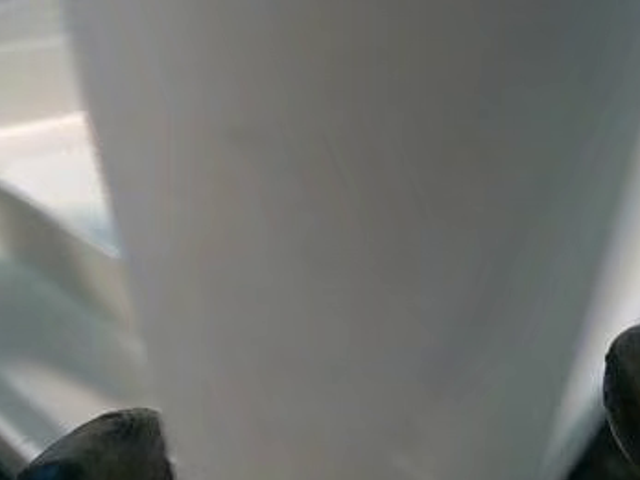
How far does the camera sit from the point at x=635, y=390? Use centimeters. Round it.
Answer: Roughly 8 cm.
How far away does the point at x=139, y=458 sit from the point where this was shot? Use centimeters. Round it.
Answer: Close to 7 cm.
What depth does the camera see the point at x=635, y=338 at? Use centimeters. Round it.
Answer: About 10 cm from the camera.
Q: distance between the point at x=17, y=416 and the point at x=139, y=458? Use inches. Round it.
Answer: Straight line: 5 in.
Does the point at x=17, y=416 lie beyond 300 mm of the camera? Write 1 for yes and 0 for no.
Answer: 0
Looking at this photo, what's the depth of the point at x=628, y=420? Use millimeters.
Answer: 86 mm, roughly.
